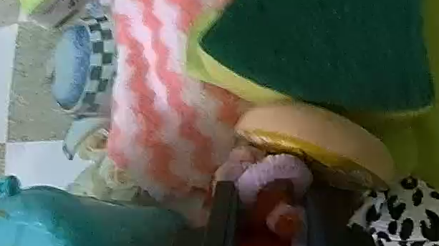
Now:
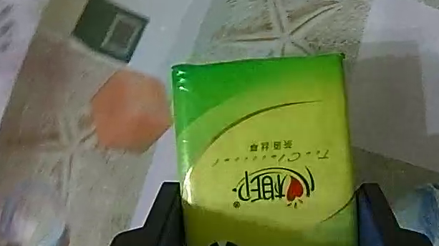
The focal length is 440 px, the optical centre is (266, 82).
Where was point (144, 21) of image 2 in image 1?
out of view
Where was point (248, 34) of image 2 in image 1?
out of view
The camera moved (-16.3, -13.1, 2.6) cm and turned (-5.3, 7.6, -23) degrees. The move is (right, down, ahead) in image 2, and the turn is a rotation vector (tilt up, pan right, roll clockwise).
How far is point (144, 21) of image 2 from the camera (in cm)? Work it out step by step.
Match in image 1: out of view, so can't triangulate
Depth by eye ≈ 16.3 cm
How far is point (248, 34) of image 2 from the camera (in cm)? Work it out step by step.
Match in image 1: out of view, so can't triangulate
Depth by eye ≈ 17.0 cm
